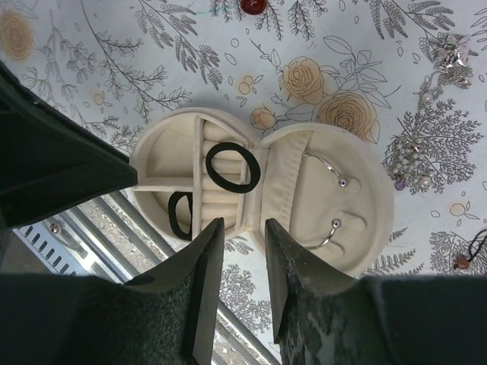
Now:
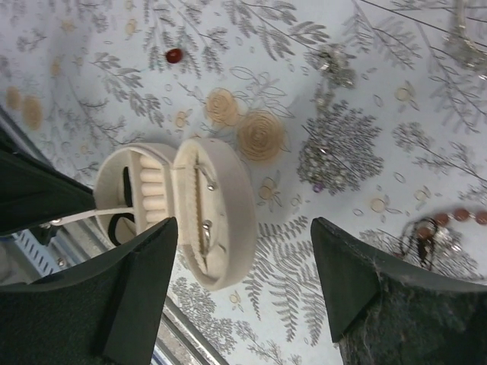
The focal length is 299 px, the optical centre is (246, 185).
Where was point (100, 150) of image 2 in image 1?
[123, 104]
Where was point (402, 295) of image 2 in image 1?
on the gripper
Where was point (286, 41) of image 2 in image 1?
[401, 19]
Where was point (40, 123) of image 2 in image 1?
[28, 53]
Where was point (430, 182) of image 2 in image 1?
out of view
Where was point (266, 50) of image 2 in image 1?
[374, 24]
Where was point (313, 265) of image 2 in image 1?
[374, 258]
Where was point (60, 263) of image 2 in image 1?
[54, 231]
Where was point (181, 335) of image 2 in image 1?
hidden
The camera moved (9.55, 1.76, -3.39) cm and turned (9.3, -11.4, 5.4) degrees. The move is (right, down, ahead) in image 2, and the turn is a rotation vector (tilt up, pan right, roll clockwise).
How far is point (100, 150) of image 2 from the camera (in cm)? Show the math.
In image 1: (123, 104)
Lens distortion: small
With the camera's turn undone = (123, 104) rotated by (-9.3, 11.4, -5.4) degrees = (186, 166)
Parallax in x = 186 - 100 = 86 px
Pixels from centre = 186 - 246 = -60 px
Depth = (focal length * move right - pixels from centre * move ahead) / parallax = (299 * 9.55 - (-60) * (-3.39)) / 86 = (2855.45 - 203.4) / 86 = 2652.05 / 86 = 30.8 cm
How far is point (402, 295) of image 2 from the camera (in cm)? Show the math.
In image 1: it moves with the camera, so can't triangulate
Depth ~ 6.4 cm
